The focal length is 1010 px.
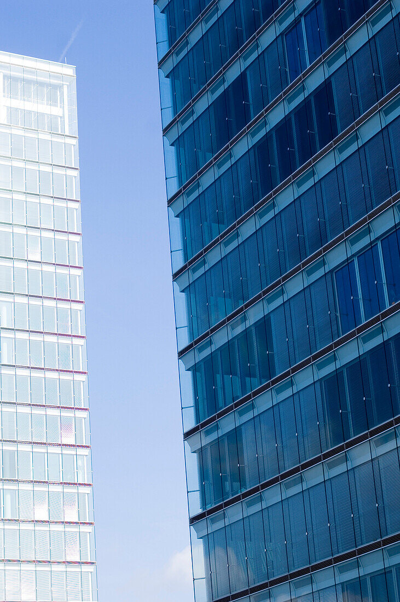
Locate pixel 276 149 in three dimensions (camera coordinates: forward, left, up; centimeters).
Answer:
(4816, -364, 719)

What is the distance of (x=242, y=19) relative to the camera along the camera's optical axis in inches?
2055

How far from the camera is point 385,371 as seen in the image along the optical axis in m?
38.6

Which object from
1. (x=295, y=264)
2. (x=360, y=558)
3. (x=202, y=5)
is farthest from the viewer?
(x=202, y=5)

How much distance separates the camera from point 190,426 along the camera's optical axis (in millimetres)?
52000

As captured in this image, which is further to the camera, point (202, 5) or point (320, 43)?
point (202, 5)

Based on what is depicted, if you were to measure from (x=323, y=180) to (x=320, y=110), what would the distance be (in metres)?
3.31

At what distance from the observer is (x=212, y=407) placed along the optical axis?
5041 centimetres

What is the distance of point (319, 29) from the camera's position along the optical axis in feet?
150

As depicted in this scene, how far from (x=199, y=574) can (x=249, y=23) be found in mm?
27596

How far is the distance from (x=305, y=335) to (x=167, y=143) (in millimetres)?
19135

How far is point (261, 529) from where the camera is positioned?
4466cm

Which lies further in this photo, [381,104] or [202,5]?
[202,5]

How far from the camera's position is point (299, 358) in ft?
145

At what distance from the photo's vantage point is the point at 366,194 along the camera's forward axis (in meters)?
41.2

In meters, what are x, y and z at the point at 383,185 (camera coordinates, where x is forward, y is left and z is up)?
(40.22, -7.30, 4.59)

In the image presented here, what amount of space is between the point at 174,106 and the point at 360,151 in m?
18.9

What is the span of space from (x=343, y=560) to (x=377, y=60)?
20.1m

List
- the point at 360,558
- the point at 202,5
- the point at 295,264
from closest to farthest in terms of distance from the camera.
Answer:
the point at 360,558
the point at 295,264
the point at 202,5

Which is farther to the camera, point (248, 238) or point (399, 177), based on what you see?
point (248, 238)

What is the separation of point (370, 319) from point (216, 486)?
43.9ft

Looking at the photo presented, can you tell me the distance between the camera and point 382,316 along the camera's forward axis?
39188 mm

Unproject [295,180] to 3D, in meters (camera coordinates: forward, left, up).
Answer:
(46.19, -4.37, 5.48)
